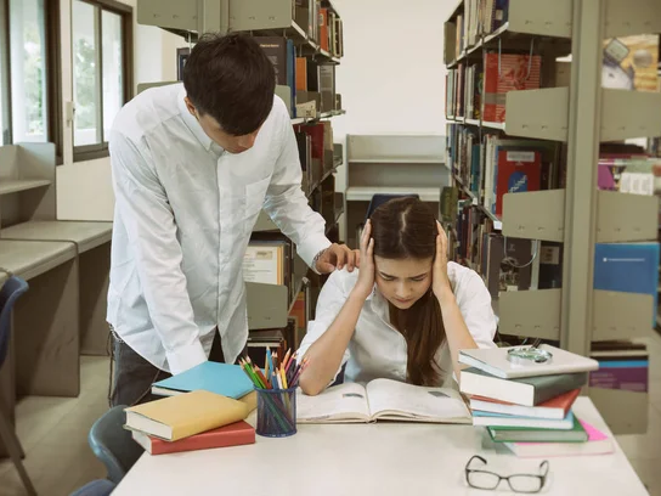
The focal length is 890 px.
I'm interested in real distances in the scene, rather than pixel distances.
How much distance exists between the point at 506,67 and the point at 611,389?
149 cm

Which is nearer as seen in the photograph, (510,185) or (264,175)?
(264,175)

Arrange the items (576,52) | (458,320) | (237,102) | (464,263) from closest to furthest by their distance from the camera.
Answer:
1. (237,102)
2. (458,320)
3. (576,52)
4. (464,263)

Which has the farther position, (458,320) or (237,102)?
(458,320)

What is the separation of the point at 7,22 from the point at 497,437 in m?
4.87

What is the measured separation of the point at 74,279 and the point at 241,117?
9.27ft

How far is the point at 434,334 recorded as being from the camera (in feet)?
7.17

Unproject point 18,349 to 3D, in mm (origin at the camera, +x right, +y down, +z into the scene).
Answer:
(-1497, 488, 4275)

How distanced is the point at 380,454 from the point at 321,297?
0.78 meters

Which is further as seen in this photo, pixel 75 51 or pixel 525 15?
pixel 75 51

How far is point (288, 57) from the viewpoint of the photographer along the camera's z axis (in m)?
3.56

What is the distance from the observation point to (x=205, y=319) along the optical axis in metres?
2.18

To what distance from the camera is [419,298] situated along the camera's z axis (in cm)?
219

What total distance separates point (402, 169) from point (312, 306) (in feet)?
11.6

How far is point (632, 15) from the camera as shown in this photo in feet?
10.2

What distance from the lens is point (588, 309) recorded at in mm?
3265

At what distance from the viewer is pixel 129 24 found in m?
7.68

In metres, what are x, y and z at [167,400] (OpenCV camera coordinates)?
(-0.30, 0.28, 1.64)

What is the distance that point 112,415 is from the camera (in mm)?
1675

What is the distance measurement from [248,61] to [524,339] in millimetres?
2425

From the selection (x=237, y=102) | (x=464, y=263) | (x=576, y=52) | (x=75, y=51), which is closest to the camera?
(x=237, y=102)

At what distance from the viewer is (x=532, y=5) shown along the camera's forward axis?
314 cm

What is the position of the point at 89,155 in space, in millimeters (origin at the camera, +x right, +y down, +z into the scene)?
(-1847, -712, 6806)
